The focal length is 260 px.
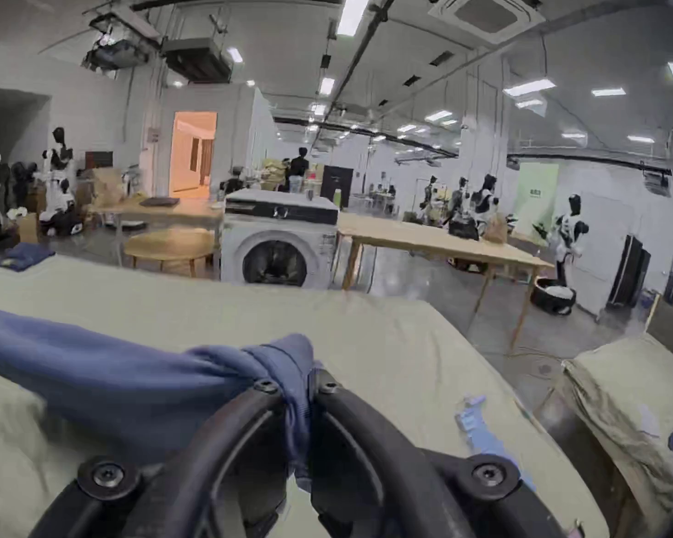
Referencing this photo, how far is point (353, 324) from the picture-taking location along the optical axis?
0.787 m

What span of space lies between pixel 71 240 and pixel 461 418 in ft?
13.330

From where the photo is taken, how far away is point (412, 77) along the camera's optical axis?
7059mm

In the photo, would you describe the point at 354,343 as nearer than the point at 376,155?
Yes

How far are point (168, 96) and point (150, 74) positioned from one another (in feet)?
2.614

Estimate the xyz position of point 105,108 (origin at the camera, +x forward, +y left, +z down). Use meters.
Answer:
(3.232, 4.708, -3.409)

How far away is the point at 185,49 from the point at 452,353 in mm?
5830

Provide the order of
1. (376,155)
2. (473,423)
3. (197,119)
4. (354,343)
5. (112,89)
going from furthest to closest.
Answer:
(376,155)
(197,119)
(112,89)
(354,343)
(473,423)

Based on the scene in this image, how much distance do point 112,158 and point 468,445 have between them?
21.242 feet

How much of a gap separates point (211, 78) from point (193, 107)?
32.73 inches

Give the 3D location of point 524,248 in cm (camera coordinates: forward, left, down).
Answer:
(378.2, -326.3, -30.7)

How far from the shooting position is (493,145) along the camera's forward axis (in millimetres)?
5278

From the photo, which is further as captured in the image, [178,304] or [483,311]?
[483,311]

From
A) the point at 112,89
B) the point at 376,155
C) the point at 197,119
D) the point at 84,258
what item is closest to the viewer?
the point at 84,258

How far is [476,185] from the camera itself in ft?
18.402

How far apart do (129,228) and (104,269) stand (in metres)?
3.090

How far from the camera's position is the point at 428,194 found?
6138 mm

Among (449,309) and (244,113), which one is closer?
(449,309)

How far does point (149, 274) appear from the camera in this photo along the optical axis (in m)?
0.826

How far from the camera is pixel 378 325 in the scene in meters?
0.800

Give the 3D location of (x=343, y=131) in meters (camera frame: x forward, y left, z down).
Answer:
(6.993, -0.309, -4.023)

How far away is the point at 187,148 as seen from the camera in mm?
5297

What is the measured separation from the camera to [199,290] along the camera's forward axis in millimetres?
804
